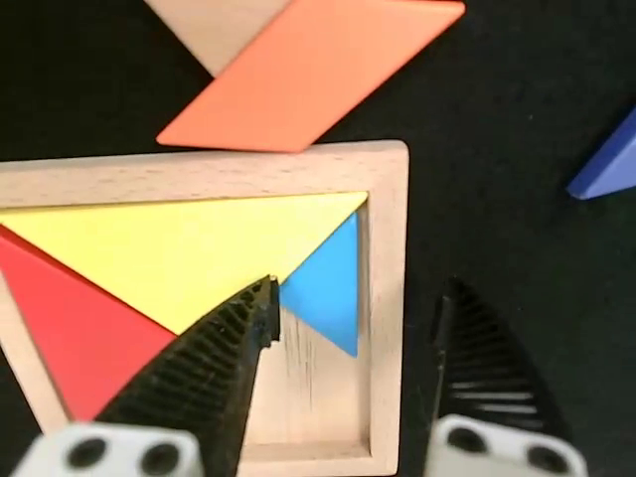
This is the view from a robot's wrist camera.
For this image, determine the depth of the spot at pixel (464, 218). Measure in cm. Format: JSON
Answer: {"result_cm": 13.2}
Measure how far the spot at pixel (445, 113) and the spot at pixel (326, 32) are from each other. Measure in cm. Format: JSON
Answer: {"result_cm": 3.8}
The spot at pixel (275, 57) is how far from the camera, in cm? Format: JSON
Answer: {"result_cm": 10.2}
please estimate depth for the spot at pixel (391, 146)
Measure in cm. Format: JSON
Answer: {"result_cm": 11.7}
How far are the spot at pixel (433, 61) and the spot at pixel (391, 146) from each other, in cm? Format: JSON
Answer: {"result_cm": 2.3}
